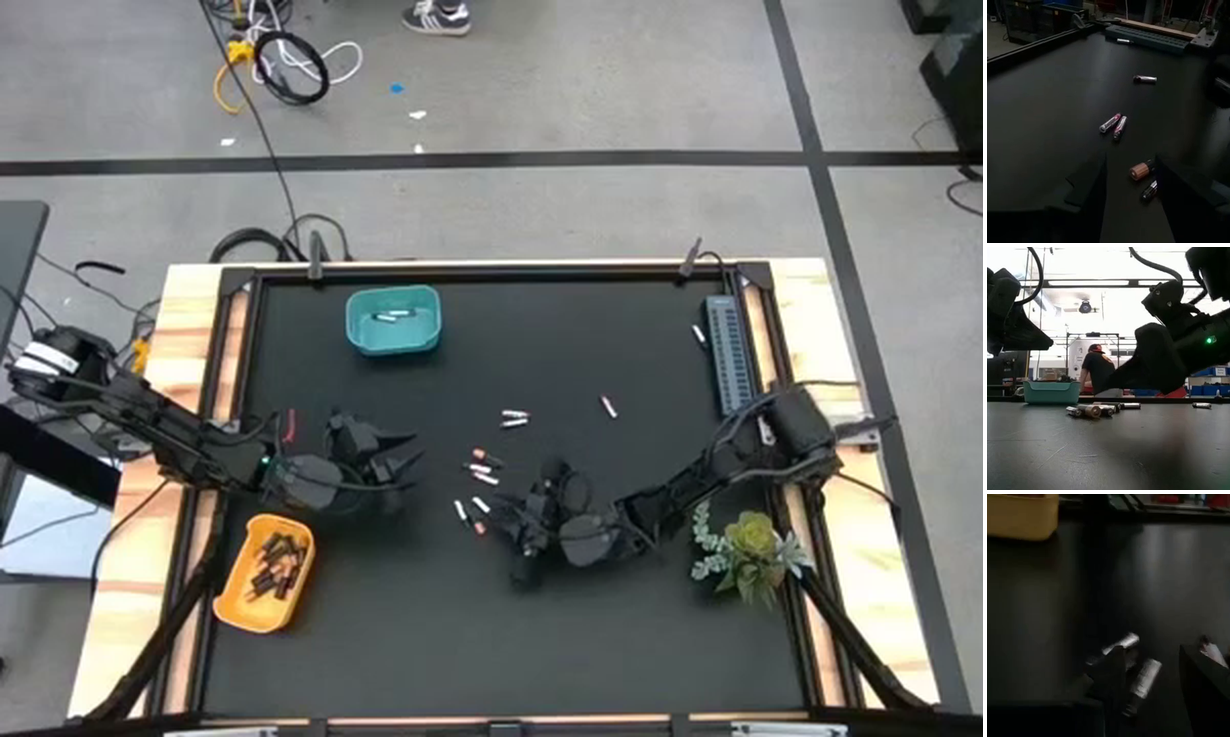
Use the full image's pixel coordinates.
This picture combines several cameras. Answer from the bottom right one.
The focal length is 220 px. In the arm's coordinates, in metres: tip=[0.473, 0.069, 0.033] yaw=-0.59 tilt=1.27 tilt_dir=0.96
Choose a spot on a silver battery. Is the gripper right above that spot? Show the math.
Silver battery: at (1142, 679)
Where the gripper would land: (1138, 703)
Gap right in the image ~ 0.003 m
Gap up in the image ~ 0.017 m
Image right, in the arm's axes = (cos(yaw), sin(yaw)) = (cos(-0.59), sin(-0.59)) = (0.831, -0.556)
Image up, in the arm's axes = (-sin(yaw), cos(yaw)) = (0.556, 0.831)
Move = gap right * image right + gap up * image up = 0.003 * (0.831, -0.556) + 0.017 * (0.556, 0.831) = (0.012, 0.012) m
Target = tip + move = (0.473, 0.069) + (0.012, 0.012) = (0.485, 0.081) m
Length of the move = sqrt(0.012**2 + 0.012**2) = 0.017 m
Lined up (within 0.02 m)? 0.017 < 0.02, so yes
